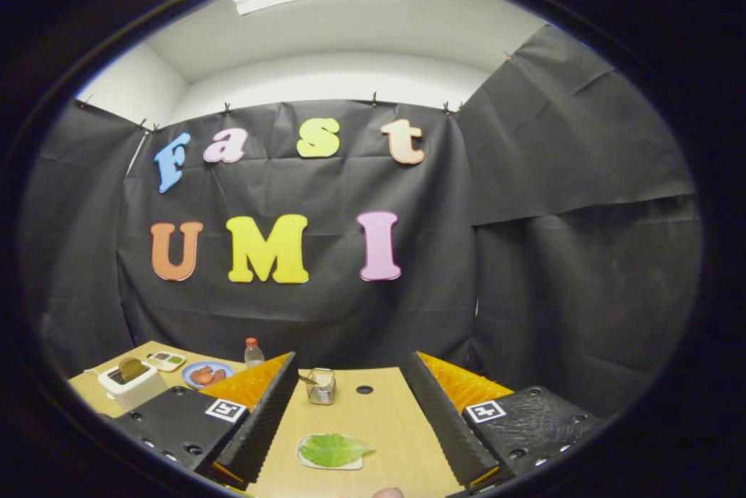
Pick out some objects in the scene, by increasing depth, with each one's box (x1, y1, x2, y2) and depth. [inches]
plastic bottle: [244, 337, 265, 368], 21.5 in
pink letter: [203, 128, 248, 163], 34.7 in
yellow letter: [226, 214, 309, 283], 35.6 in
pink letter: [357, 211, 402, 281], 35.8 in
yellow letter: [297, 118, 340, 157], 36.2 in
orange letter: [380, 118, 425, 164], 36.6 in

